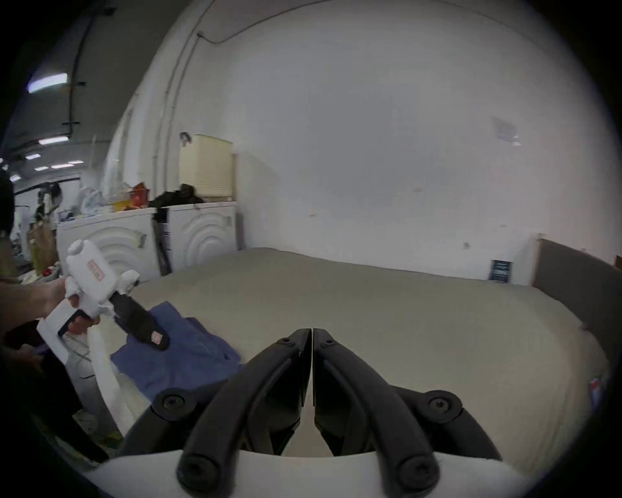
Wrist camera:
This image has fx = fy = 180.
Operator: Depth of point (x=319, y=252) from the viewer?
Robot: about 4.0ft
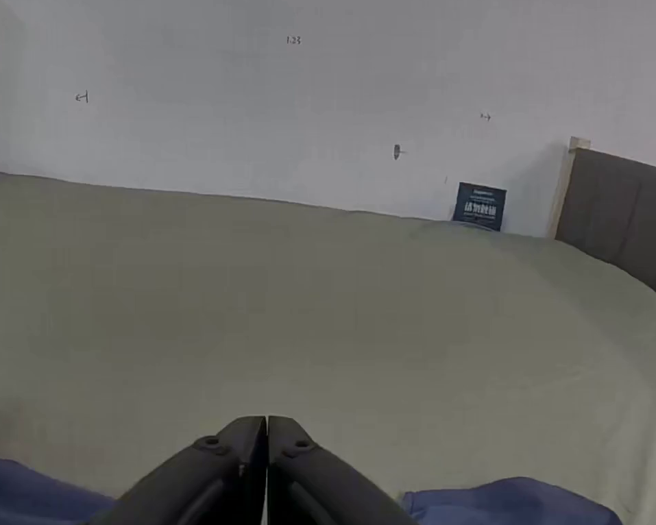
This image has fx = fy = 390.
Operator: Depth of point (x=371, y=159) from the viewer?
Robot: about 3.7ft
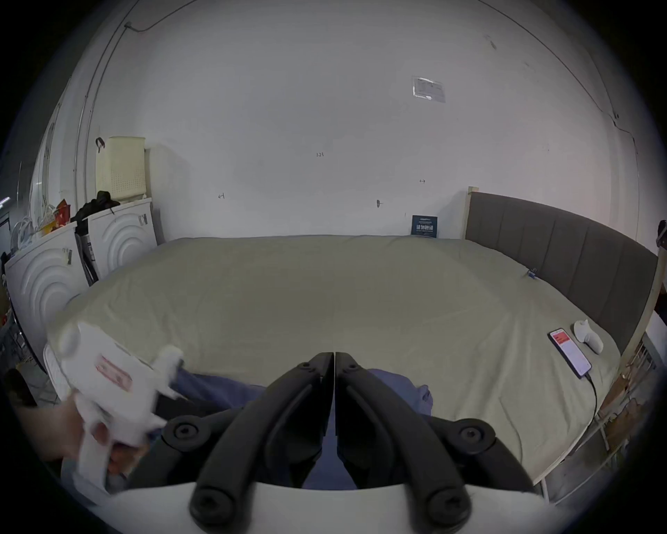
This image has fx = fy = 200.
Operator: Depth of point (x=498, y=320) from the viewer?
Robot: about 1.2ft
